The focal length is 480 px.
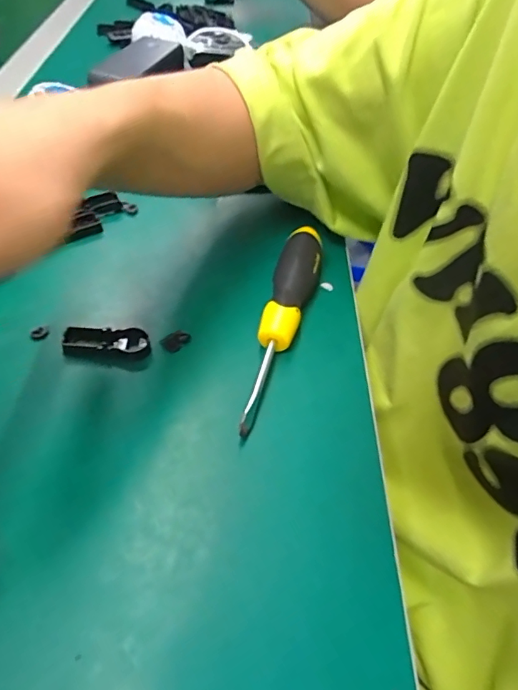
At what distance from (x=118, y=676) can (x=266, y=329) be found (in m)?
0.200

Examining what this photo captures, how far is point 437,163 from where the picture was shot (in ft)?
0.959

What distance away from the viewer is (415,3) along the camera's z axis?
27.0 centimetres

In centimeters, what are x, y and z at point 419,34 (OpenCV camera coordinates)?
(8.8, -17.1, 26.6)

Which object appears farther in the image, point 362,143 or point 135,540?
point 362,143

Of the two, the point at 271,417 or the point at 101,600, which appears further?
the point at 271,417

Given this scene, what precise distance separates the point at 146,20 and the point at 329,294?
0.424 m

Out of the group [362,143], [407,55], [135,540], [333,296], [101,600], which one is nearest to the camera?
[101,600]

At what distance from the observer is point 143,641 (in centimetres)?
21.6

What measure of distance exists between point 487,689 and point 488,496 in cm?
12.3

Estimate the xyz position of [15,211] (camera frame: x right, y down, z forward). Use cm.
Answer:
(-7.7, -4.2, 15.3)

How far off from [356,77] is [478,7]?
2.83 inches

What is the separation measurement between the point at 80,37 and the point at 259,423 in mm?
637

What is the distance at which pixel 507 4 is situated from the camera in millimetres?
232

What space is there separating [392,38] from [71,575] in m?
0.332

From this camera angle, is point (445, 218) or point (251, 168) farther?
point (251, 168)

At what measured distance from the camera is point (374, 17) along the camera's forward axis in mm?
284

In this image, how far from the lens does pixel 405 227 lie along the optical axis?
32.6 cm

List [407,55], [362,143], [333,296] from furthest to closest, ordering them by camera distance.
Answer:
[333,296]
[362,143]
[407,55]

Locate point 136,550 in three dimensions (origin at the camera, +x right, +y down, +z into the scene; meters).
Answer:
(-0.061, 0.103, 0.242)

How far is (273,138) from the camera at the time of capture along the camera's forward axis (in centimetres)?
32.4

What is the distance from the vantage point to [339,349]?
0.338 m

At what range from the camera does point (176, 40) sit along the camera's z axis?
1.820ft
